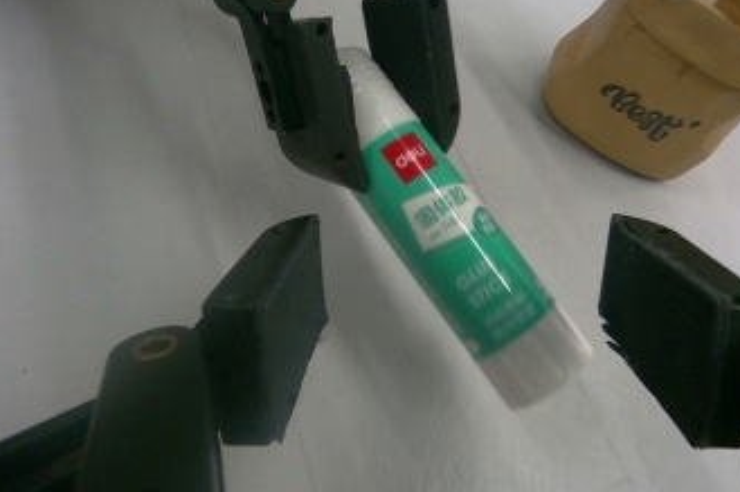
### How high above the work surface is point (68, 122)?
0 millimeters

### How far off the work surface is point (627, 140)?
20 millimeters

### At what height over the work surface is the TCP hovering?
57 millimeters

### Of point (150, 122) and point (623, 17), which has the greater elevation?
point (623, 17)

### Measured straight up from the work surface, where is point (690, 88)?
52 millimeters

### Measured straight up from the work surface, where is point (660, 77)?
50 millimeters

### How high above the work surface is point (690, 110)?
44 millimeters

